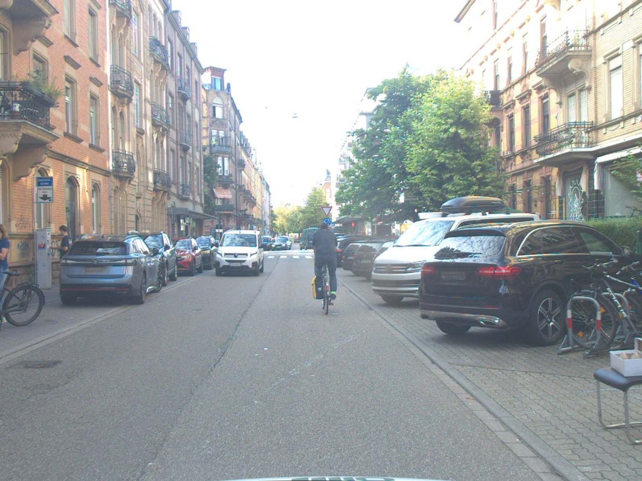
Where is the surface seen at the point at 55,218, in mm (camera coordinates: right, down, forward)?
(-8870, -699, 21448)

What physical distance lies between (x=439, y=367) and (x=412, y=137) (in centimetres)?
3143

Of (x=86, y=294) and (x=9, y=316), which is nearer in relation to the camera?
(x=9, y=316)

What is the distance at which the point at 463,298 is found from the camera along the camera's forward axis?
29.5 ft

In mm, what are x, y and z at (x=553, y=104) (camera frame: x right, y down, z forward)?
(10682, -5968, 29885)

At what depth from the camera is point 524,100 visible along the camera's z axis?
1325 inches

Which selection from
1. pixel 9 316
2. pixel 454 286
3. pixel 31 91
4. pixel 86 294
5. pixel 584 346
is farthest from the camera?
pixel 31 91

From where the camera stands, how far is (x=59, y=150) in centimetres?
2198

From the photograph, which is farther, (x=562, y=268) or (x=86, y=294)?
(x=86, y=294)

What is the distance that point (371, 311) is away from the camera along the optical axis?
1391 cm

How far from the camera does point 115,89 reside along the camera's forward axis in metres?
28.4

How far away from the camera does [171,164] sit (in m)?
41.6

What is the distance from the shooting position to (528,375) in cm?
705

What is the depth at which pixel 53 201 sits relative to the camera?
18977 millimetres

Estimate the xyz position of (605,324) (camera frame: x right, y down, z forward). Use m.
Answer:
(3.55, 1.00, 8.16)

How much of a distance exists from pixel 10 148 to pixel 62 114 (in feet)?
21.7

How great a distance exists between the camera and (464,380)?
6954mm

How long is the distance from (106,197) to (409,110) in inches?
760

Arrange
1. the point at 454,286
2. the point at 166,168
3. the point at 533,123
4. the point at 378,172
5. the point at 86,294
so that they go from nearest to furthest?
the point at 454,286
the point at 86,294
the point at 533,123
the point at 166,168
the point at 378,172

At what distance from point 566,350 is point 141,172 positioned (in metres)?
29.7

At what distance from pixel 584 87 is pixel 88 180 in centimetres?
2033

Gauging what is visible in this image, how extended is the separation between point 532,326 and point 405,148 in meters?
30.2

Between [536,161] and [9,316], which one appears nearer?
[9,316]
